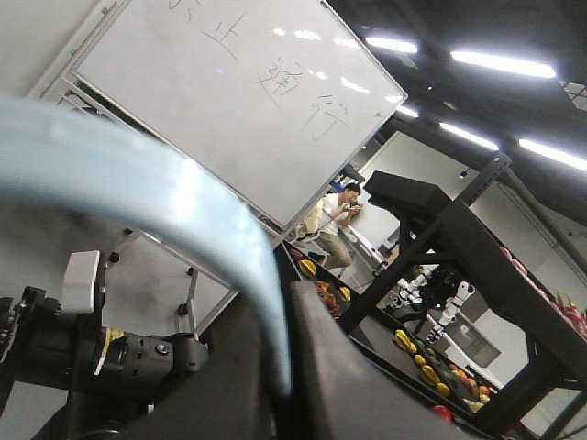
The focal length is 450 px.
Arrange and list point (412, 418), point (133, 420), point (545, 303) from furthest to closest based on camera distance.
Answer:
point (545, 303)
point (133, 420)
point (412, 418)

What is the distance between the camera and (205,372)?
0.08m

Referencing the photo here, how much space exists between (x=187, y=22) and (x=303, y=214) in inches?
39.23

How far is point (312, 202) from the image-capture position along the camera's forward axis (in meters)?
2.20

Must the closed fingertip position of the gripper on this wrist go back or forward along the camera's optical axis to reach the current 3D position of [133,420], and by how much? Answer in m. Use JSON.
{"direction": "forward", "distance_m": 0.283}

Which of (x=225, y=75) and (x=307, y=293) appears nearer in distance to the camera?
(x=307, y=293)

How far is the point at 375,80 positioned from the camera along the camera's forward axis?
1.98 m

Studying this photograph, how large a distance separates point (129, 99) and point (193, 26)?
39.6 cm

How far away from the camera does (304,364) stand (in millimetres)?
87

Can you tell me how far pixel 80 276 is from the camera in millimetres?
360

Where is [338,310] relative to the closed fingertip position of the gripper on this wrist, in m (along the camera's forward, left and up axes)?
(2.065, -0.275, -0.490)

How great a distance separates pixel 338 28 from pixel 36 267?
1.69 metres

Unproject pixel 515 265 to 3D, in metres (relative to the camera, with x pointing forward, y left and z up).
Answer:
(1.207, -0.619, -0.166)

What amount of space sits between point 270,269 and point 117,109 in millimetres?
1997

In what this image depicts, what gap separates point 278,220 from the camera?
221.8cm

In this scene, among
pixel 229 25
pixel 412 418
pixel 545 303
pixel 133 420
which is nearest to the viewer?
pixel 412 418

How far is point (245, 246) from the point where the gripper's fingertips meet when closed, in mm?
48

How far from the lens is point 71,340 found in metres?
0.38

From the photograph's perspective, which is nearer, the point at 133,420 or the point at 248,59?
the point at 133,420

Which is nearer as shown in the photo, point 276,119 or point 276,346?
point 276,346

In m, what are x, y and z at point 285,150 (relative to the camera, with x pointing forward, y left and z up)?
(2.065, -0.018, 0.235)

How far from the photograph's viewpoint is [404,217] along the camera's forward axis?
5.684ft

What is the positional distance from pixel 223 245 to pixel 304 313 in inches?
1.36

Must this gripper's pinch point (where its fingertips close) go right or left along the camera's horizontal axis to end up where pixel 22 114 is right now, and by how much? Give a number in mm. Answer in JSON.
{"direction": "left", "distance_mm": 32}

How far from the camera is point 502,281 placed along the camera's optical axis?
1.18 meters

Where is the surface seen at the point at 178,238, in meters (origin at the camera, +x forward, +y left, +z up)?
(0.066, 0.015, -0.005)

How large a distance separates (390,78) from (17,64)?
159.2cm
